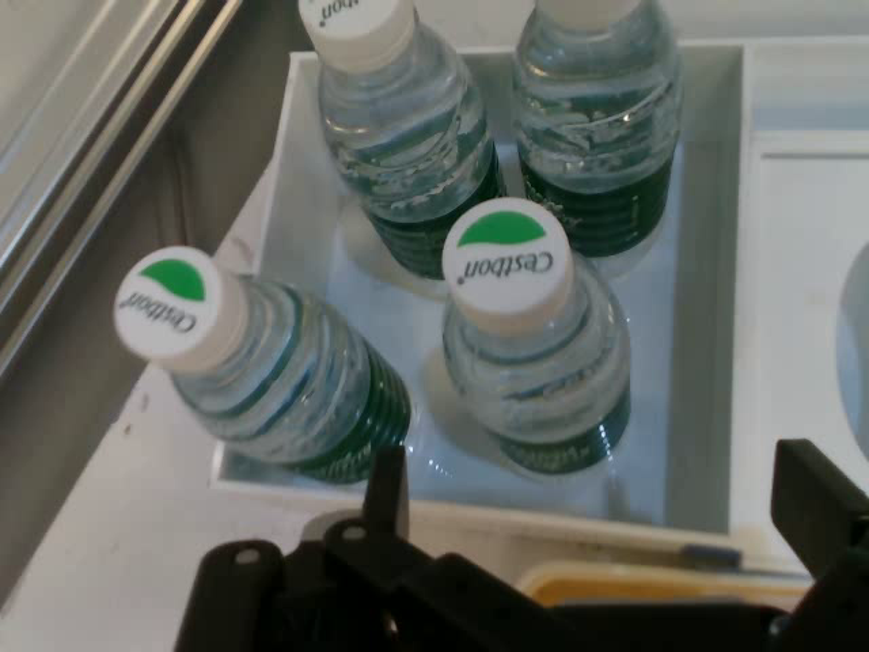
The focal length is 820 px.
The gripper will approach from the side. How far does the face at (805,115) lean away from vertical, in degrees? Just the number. 24
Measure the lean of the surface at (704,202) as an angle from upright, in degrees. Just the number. 83
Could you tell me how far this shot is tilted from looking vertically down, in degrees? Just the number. 23
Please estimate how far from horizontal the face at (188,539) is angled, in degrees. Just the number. 0
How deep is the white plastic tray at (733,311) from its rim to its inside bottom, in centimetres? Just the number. 7.7
